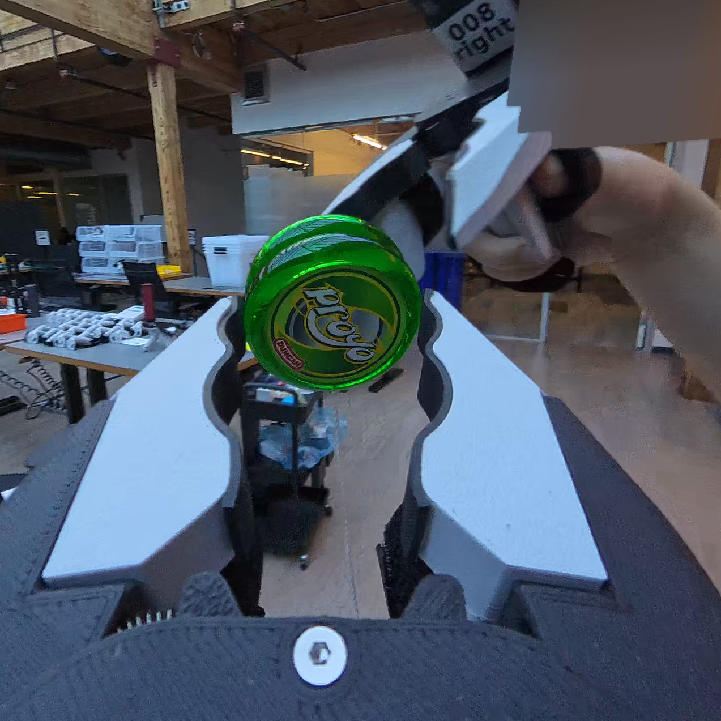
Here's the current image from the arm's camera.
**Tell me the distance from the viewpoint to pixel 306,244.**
0.13 m

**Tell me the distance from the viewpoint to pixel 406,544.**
0.08 m

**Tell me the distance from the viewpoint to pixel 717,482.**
2.42 m

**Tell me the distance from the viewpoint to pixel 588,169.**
0.20 m

